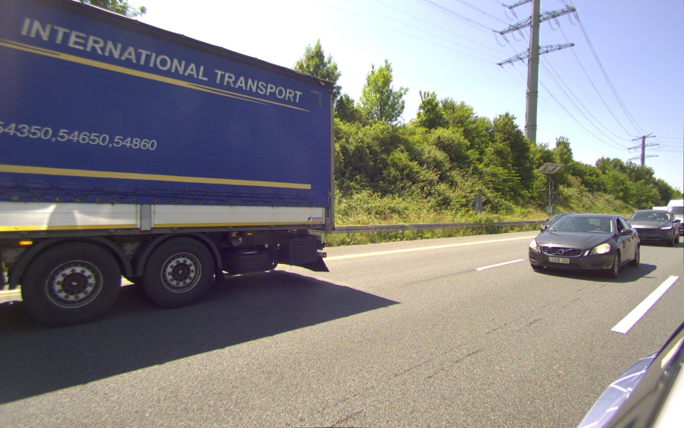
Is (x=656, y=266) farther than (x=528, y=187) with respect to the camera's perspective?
No

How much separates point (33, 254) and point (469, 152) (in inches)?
1368

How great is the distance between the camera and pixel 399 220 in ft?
63.7

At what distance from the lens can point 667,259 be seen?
11303 mm

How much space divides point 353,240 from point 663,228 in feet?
46.0

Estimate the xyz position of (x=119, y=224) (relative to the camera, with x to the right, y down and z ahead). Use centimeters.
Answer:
(-293, 19, 475)

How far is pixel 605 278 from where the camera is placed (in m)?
7.87

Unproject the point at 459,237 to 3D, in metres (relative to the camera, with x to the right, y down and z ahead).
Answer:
(6.78, 1.46, 19.67)

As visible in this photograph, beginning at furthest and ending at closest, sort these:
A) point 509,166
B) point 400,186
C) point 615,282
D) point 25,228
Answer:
point 509,166
point 400,186
point 615,282
point 25,228

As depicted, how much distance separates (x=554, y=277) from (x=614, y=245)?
1.67 meters

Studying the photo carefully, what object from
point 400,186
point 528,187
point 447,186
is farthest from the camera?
point 528,187

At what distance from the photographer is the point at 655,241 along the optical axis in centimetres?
1741

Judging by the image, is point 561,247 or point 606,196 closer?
point 561,247

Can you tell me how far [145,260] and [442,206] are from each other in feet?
74.7

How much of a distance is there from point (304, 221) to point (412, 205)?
18.0 metres

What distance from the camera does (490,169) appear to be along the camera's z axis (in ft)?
119

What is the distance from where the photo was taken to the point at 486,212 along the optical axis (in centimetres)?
2936

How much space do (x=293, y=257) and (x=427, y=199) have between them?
19.6 metres

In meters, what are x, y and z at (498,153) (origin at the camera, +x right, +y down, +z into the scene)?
(18.18, -6.12, 40.02)

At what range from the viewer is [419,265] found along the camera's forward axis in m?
9.57

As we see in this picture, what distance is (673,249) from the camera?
46.2 ft

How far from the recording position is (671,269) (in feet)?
30.0

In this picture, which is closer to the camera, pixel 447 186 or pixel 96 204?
pixel 96 204
